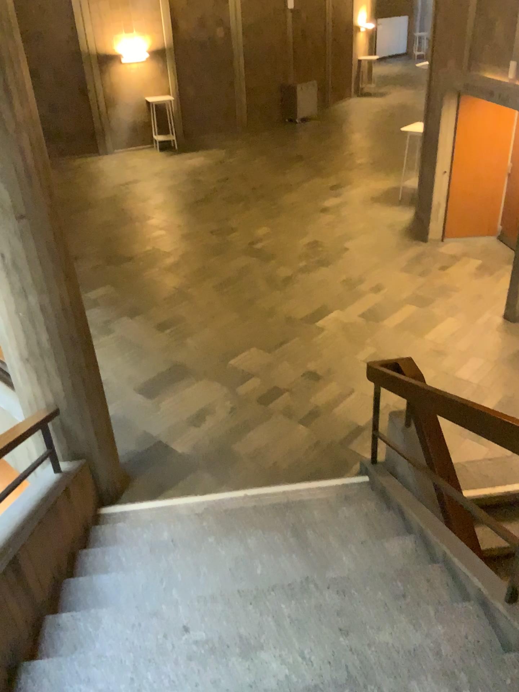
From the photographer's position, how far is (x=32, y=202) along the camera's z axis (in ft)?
10.0

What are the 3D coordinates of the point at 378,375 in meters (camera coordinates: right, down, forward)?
(0.76, 0.23, 3.62)

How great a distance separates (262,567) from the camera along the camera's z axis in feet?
9.88

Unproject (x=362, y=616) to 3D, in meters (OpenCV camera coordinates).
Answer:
(0.45, 1.21, 2.50)

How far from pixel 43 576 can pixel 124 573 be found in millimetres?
478

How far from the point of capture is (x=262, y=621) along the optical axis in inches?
99.7

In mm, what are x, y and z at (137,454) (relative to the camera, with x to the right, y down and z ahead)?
(-1000, 960, 4777)

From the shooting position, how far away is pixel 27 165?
2975mm

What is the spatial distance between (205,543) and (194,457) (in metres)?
1.34

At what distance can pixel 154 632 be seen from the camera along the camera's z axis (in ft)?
8.25

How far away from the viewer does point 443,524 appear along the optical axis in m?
3.15

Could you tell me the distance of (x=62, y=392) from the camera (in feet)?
11.9

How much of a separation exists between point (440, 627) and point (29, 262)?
2706 millimetres

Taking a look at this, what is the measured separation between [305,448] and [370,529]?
140 centimetres

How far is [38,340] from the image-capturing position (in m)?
3.44

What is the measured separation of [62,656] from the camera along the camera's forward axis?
2393mm

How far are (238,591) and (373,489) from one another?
149cm

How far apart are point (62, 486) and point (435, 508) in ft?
7.11
